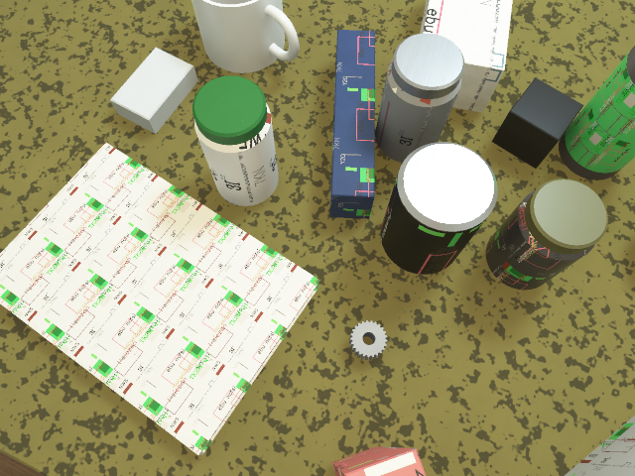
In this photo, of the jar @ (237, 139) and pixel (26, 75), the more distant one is pixel (26, 75).
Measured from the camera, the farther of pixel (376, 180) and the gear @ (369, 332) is pixel (376, 180).
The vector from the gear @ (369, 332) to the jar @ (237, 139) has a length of 7.4 inches.
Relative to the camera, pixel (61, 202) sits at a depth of 18.7 inches.
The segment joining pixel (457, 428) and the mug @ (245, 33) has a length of 15.8 inches.
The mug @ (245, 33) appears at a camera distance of 19.6 inches.
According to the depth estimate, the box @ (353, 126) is 18.6 inches from the camera.
